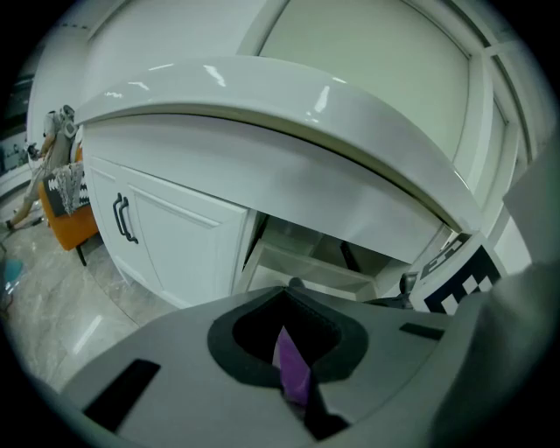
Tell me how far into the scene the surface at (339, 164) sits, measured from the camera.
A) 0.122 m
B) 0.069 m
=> A
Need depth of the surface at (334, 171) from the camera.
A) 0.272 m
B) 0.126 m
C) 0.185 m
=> B
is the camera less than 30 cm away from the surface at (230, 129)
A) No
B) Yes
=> B
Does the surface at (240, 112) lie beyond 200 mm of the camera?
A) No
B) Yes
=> A
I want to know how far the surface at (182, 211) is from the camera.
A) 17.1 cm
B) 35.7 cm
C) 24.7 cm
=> A
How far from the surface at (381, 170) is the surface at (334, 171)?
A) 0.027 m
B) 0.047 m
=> B
